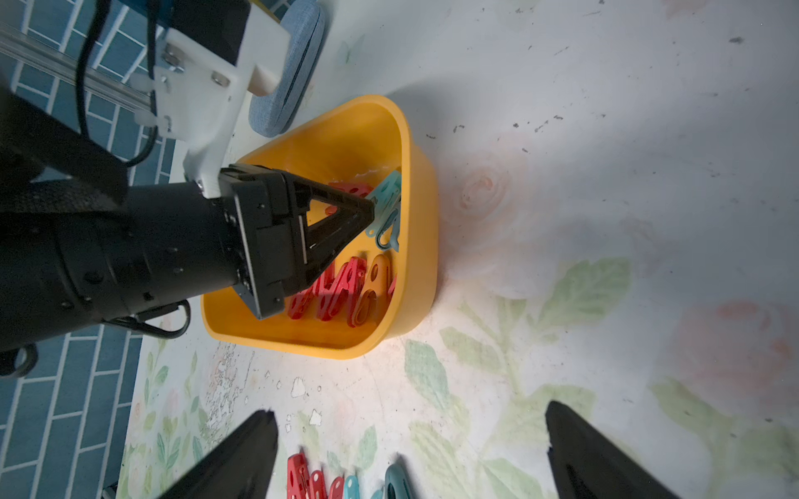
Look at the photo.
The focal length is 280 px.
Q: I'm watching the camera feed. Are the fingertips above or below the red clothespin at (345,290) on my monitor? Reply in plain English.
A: In the image, the fingertips are below the red clothespin at (345,290).
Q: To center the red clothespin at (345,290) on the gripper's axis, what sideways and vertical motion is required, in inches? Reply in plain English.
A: The alignment correction needed for the red clothespin at (345,290) in the gripper's own frame is 2.1 inches left and 2.0 inches down.
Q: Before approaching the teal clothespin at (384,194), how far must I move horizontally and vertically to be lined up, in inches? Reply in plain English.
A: Shift 0.6 inches left and 1.3 inches up.
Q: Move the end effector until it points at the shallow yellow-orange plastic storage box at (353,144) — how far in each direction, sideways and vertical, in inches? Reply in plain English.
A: 1.7 inches left and 2.4 inches up, then it's aligned.
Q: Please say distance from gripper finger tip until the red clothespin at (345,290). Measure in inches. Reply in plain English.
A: That's about 6.7 inches.
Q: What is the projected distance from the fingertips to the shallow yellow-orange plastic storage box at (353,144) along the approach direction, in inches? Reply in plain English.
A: Close to 7.6 inches.
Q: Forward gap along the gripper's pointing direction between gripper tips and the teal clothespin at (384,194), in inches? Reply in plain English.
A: I'd say 5.9 inches.
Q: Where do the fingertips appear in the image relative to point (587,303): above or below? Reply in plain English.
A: In the image, the fingertips are below point (587,303).
